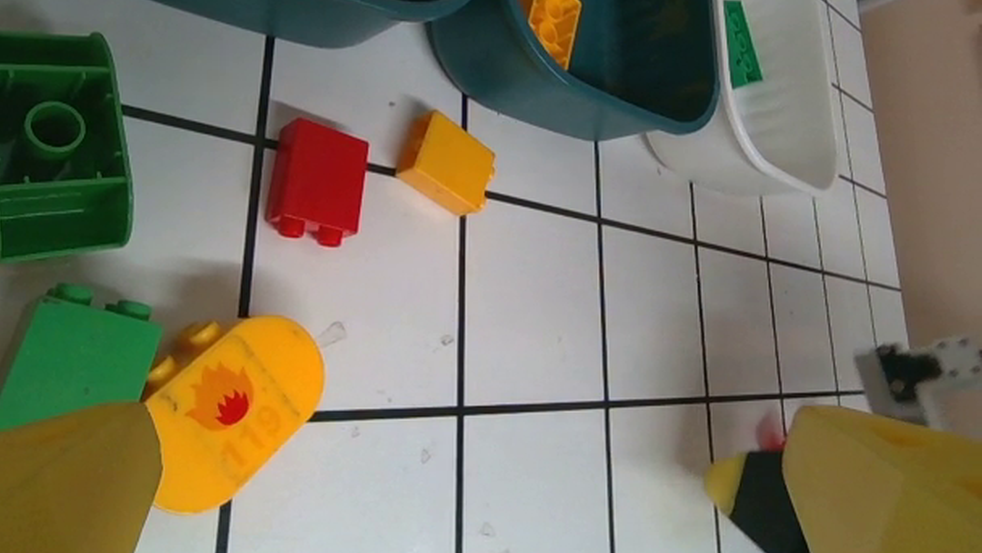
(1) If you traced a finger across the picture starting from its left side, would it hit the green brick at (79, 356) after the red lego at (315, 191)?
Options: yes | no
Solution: no
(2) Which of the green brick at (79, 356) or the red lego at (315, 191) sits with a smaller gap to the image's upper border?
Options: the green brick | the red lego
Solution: the red lego
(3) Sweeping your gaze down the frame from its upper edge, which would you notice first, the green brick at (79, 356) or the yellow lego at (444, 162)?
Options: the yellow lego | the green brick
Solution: the yellow lego
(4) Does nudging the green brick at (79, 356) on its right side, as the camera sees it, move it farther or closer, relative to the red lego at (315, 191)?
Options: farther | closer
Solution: farther
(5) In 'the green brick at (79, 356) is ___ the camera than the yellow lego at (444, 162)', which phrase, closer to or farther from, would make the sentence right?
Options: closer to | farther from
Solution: closer to
